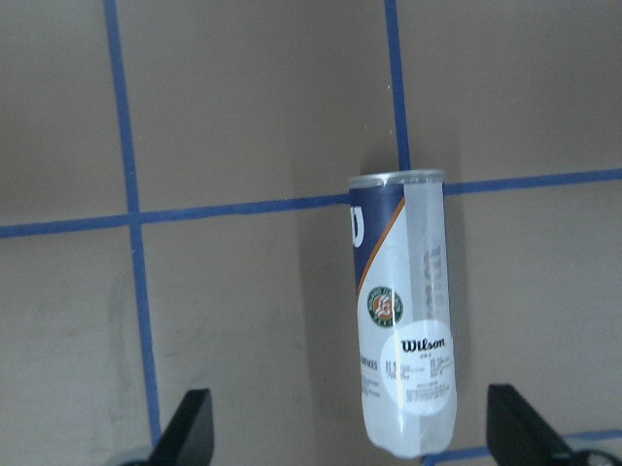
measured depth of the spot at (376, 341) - 33.9 centimeters
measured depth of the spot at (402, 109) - 39.5 centimeters
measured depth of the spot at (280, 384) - 40.0 centimeters
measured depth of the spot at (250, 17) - 38.4 centimeters
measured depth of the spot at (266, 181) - 39.1 centimeters
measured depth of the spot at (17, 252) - 38.1 centimeters
